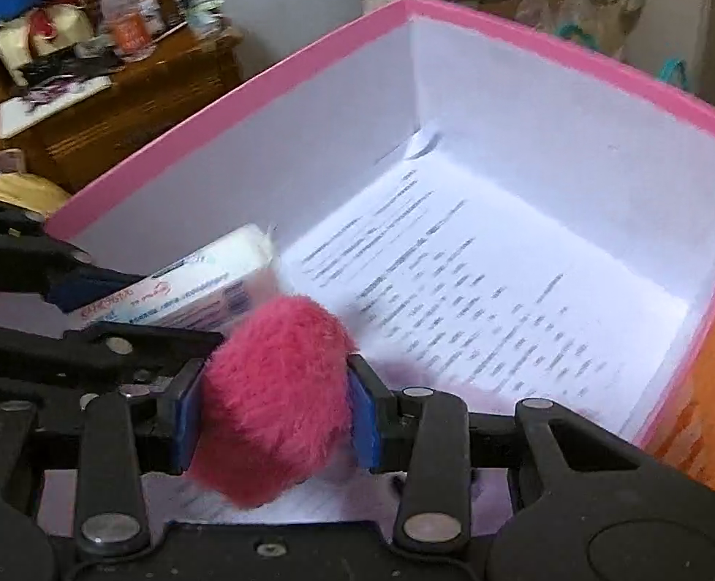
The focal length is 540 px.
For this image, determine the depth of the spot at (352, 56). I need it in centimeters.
about 25.9 centimeters

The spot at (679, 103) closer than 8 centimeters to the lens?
no

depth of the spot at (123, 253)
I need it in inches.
about 8.7 inches

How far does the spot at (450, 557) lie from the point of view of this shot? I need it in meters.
about 0.057 meters

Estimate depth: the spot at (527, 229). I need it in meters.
about 0.294 meters

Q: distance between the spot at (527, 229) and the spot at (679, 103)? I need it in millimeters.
about 120 millimeters

